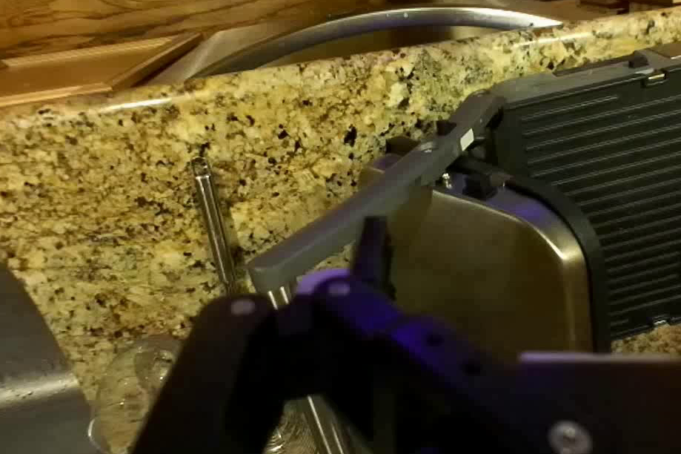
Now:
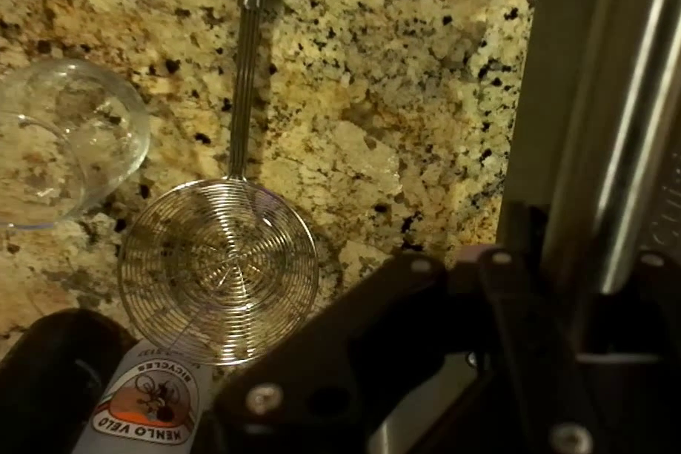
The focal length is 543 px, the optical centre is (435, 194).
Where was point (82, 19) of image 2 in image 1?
[135, 312]
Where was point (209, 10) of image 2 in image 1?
[205, 283]
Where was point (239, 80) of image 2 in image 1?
hidden
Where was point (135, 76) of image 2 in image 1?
[174, 332]
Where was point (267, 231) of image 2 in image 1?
hidden
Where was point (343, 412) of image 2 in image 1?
on the gripper
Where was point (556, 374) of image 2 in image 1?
on the gripper
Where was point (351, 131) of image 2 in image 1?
hidden
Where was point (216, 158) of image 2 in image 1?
hidden
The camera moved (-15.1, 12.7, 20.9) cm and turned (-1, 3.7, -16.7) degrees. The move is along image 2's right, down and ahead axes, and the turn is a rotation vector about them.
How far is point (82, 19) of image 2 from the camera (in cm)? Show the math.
In image 1: (135, 312)
Lens distortion: small
Corrected for the turn = (135, 312) rotated by (1, -3.7, 16.7) degrees = (68, 207)
Disparity in y = 207 - 19 = 188 px
Pixels from centre = 207 - 194 = 13 px
Depth = (focal length * move down - pixels from centre * move ahead) / disparity = (543 * 12.7 - 13 * 20.9) / 188 = (6896.1 - 271.7) / 188 = 6624.4 / 188 = 35.2 cm
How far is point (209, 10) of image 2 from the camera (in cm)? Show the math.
In image 1: (205, 283)
Lens distortion: small
Corrected for the turn = (205, 283) rotated by (1, -3.7, 16.7) degrees = (148, 199)
Disparity in y = 199 - 10 = 189 px
Pixels from centre = 199 - 194 = 5 px
Depth = (focal length * move down - pixels from centre * move ahead) / disparity = (543 * 12.7 - 5 * 20.9) / 189 = (6896.1 - 104.5) / 189 = 6791.6 / 189 = 35.9 cm
